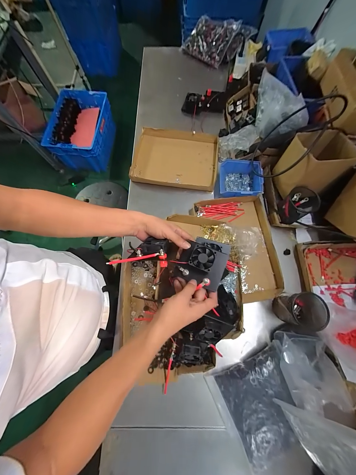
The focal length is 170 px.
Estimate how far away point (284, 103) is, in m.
0.526
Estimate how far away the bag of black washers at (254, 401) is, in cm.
42.6
